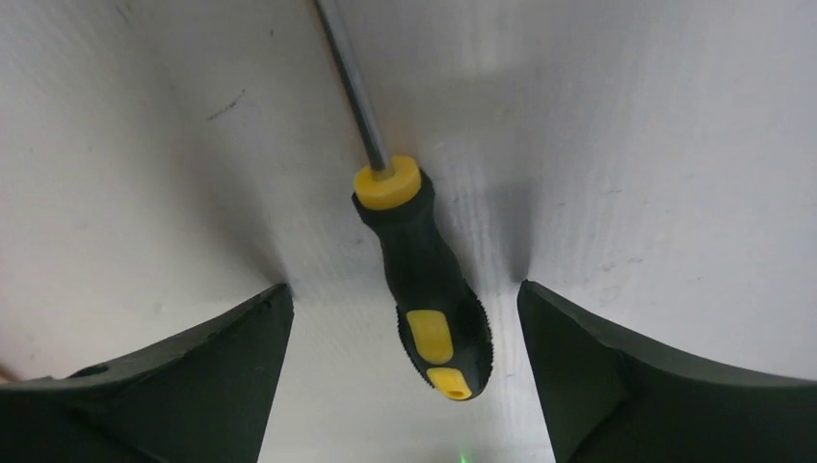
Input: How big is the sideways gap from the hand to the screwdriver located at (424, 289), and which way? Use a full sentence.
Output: To be in line with the screwdriver located at (424, 289), the fingertips should slide 0.6 cm to the right.
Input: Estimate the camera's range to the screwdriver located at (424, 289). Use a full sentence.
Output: From where the picture was taken, the screwdriver located at (424, 289) is about 12.2 cm away.
